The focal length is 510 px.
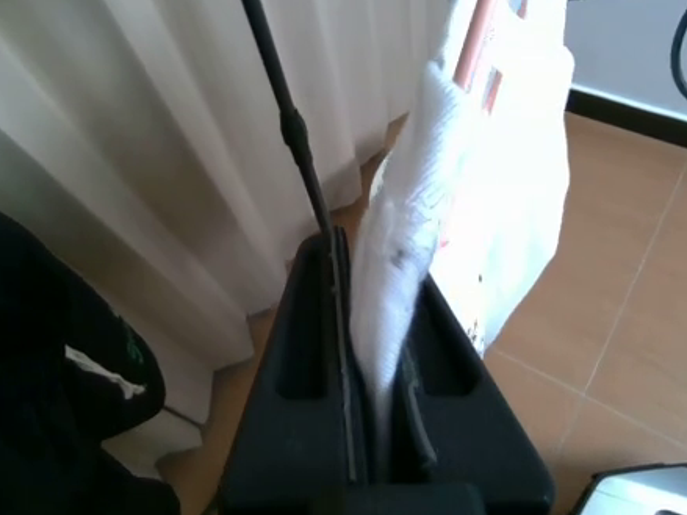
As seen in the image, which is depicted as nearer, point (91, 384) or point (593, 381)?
point (91, 384)

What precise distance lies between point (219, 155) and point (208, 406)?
2.268 ft

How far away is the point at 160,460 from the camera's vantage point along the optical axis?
1.256 meters

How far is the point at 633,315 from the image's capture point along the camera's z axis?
129.3 cm

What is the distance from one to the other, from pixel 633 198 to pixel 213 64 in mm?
1212

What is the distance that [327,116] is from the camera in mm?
1168

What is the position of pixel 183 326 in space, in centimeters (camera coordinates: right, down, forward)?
(-34.4, 14.8, 107.0)

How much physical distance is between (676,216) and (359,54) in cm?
95.8

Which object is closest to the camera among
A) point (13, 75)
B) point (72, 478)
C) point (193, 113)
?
point (72, 478)

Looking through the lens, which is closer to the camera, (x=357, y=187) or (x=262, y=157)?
(x=262, y=157)

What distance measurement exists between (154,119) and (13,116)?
8.65 inches

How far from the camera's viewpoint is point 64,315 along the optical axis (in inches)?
19.09

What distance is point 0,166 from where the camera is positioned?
23.53 inches

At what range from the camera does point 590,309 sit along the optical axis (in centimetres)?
132.1

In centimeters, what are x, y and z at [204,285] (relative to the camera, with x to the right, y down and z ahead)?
(-30.5, 6.1, 108.9)

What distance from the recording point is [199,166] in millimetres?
913

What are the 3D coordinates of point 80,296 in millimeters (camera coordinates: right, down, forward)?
(-283, 42, 527)

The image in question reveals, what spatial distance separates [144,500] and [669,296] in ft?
4.202

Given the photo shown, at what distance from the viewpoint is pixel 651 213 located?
1423 mm

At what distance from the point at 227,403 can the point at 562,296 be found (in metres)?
0.920

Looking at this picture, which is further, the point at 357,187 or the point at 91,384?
the point at 357,187

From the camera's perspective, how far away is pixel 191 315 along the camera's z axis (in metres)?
1.043

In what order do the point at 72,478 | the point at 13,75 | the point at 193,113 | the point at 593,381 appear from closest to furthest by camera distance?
the point at 72,478
the point at 13,75
the point at 193,113
the point at 593,381
